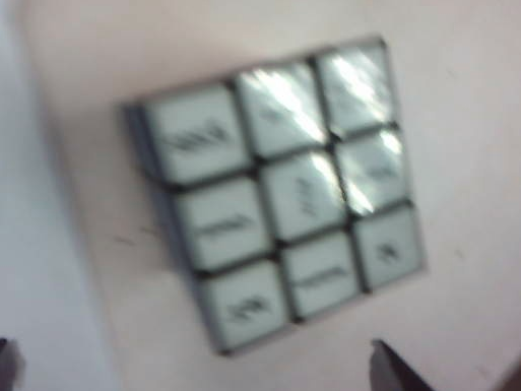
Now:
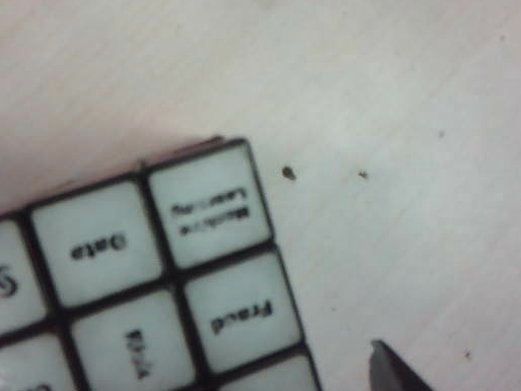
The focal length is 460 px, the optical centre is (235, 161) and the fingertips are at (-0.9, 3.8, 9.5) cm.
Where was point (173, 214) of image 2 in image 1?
[334, 92]
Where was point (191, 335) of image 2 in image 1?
[340, 186]
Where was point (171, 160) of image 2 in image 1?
[335, 50]
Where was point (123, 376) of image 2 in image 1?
[295, 212]
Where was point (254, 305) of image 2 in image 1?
[382, 168]
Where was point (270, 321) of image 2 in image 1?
[391, 181]
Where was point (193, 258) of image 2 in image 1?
[347, 127]
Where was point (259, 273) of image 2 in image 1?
[387, 145]
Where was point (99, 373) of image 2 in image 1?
[280, 209]
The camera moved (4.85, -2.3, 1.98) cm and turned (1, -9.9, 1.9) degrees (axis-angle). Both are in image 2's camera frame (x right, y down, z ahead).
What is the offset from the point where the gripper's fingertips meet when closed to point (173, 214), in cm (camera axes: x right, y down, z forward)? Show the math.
In image 1: (334, 92)
Lens distortion: small
Corrected for the turn = (334, 92) rotated by (-1, 9.9, -1.9) degrees = (418, 92)
Shift in x = 418 - 173 = 245 px
Pixels from centre = 418 - 235 = 183 px
Depth = (focal length · move right - pixels from centre · move ahead) / shift = (460 · 4.85 - 183 · 1.98) / 245 = (2231 - 362.34) / 245 = 1868.66 / 245 = 7.6 cm
Right of the camera = (x - centre x) · depth / focal length = (173 - 235) · 7.6 / 460 = -1.0 cm
Down from the camera = (y - centre y) · depth / focal length = (214 - 161) · 7.6 / 460 = 0.9 cm
From the fingertips = (right, down, depth) - fingertips = (-1.0, 0.9, 7.6) - (-0.9, 3.8, 9.5) = (-0.1, -2.9, -1.9) cm
Would the fingertips close on that exact spot? no
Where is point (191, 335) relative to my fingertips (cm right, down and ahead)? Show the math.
In image 1: (340, 186)
Lens distortion: small
Corrected for the turn = (340, 186) rotated by (-1, 9.9, -1.9) degrees = (429, 191)
Shift in x = 429 - 191 = 238 px
Pixels from centre = 429 - 235 = 194 px
Depth = (focal length · move right - pixels from centre · move ahead) / shift = (460 · 4.85 - 194 · 1.98) / 238 = (2231 - 384.12) / 238 = 1846.88 / 238 = 7.8 cm
Right of the camera = (x - centre x) · depth / focal length = (191 - 235) · 7.8 / 460 = -0.7 cm
Down from the camera = (y - centre y) · depth / focal length = (335 - 161) · 7.8 / 460 = 3.0 cm
From the fingertips = (right, down, depth) - fingertips = (-0.7, 3.0, 7.8) - (-0.9, 3.8, 9.5) = (0.2, -0.8, -1.7) cm
Would the fingertips close on that exact spot? maybe
